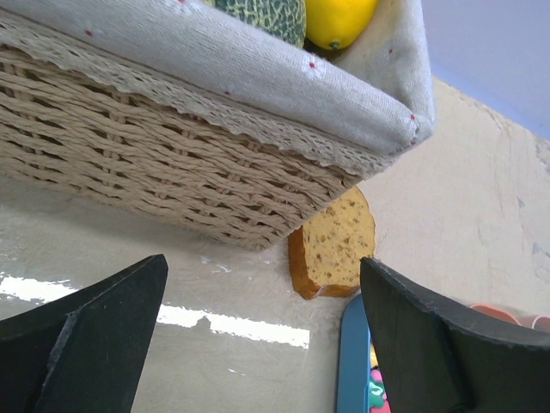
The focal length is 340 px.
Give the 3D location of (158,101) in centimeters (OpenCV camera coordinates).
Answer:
(-5.0, -4.4, 13.8)

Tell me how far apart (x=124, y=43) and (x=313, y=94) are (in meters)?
0.066

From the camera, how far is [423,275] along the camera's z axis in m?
0.358

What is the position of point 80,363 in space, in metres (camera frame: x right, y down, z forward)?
(-0.050, 0.039, 0.083)

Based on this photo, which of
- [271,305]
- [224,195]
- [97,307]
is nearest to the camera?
[97,307]

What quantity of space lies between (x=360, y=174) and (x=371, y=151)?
0.018 metres

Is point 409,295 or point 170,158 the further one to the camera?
point 170,158

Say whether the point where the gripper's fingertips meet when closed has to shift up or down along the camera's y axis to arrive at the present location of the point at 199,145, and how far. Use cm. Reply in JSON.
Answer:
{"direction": "up", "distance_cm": 5.6}

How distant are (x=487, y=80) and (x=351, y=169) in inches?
20.92

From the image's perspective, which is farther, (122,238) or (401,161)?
(401,161)

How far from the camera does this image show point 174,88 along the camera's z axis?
128 millimetres

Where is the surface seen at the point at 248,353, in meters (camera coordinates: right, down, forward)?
(-0.024, 0.109, 0.252)

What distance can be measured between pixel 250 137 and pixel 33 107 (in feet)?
0.337

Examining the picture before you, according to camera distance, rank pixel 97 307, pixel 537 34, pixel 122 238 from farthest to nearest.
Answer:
1. pixel 537 34
2. pixel 122 238
3. pixel 97 307

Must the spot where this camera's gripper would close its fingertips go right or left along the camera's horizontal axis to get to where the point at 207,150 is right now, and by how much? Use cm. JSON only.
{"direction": "left", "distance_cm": 2.9}

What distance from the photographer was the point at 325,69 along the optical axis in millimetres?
120

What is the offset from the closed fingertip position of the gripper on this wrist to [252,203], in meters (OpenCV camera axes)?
(-0.010, -0.028, 0.065)

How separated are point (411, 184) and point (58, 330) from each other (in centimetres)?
39.6

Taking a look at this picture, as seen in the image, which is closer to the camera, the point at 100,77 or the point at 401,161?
the point at 100,77

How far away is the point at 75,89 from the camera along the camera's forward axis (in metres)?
0.144

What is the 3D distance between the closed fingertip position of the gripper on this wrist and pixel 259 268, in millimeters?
134

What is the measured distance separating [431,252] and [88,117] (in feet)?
1.165

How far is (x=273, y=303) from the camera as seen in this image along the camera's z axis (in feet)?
0.900

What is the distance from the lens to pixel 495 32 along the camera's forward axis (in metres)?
0.477

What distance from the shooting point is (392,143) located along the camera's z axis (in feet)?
0.457

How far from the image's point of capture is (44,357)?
70mm

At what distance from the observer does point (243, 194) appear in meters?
0.204
